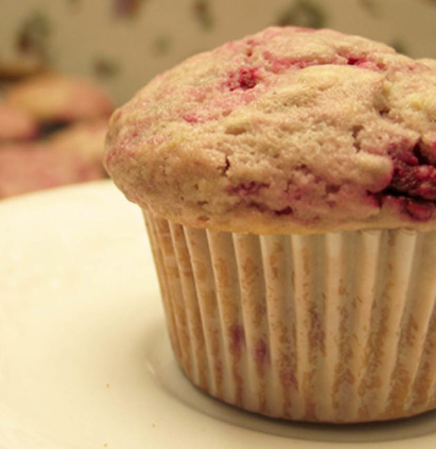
**Question:** What's the depth of the blurred muffin in background seen at [59, 99] in this frame? Answer in a sentence.
**Answer:** The blurred muffin in background seen at [59, 99] appears at a camera distance of 55.3cm.

